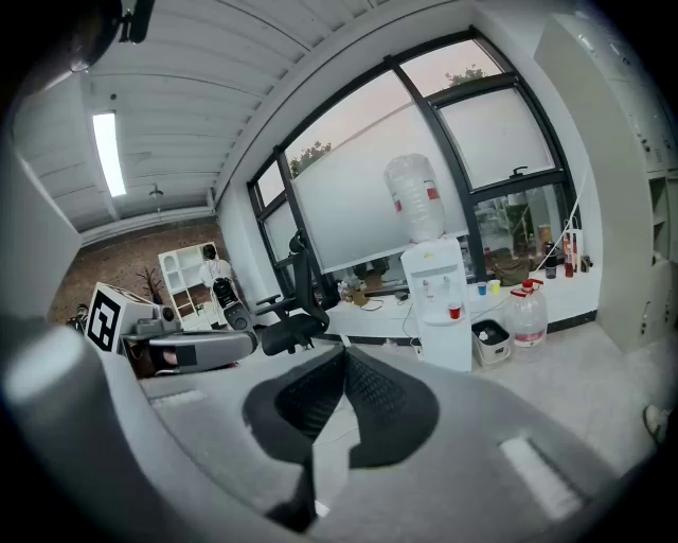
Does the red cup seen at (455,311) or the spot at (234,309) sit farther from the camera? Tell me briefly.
Looks like the spot at (234,309).
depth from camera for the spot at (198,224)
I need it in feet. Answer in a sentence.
Its depth is about 8.1 ft.
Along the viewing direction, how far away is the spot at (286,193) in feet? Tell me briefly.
Roughly 6.2 ft.
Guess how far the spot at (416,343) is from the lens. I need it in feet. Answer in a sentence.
I'd estimate 4.0 ft.
